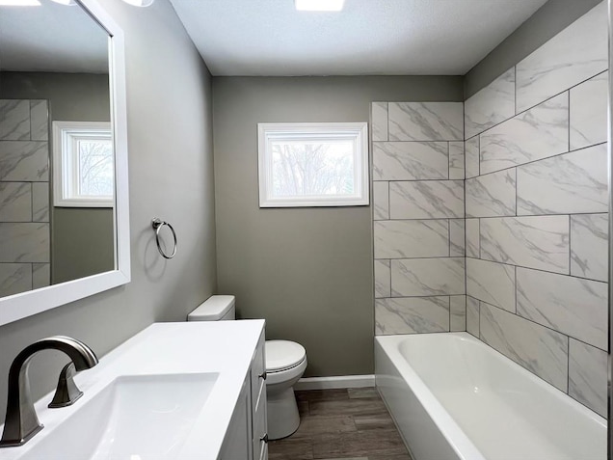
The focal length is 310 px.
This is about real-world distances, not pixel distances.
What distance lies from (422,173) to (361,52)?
1036mm

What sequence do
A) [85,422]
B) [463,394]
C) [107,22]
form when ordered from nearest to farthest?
[85,422], [107,22], [463,394]

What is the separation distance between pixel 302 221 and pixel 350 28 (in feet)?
4.53

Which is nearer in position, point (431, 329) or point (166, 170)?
point (166, 170)

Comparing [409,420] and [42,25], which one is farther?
[409,420]

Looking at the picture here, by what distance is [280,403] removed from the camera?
206cm

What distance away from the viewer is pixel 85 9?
3.28 ft

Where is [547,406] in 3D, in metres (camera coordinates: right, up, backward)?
(1.32, -0.97, -1.73)

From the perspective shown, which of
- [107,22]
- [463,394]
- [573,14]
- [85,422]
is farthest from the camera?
[463,394]

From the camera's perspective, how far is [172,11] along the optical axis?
5.71 ft

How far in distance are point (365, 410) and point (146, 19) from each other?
2.69 meters

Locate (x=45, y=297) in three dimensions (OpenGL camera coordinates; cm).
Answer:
(-68, -17, -82)

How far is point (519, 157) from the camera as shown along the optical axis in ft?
6.44

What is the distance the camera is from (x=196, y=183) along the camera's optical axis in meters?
2.09

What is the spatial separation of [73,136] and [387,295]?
230 centimetres

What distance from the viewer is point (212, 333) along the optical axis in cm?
129

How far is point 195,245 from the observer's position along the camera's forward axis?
81.4 inches

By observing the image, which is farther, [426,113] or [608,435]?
[426,113]

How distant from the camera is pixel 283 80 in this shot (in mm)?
2574

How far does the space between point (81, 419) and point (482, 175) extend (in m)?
2.61

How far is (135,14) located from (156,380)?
1434mm

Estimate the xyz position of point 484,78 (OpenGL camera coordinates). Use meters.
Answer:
(1.33, 1.13, -2.35)

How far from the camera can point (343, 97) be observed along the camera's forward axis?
8.52 ft
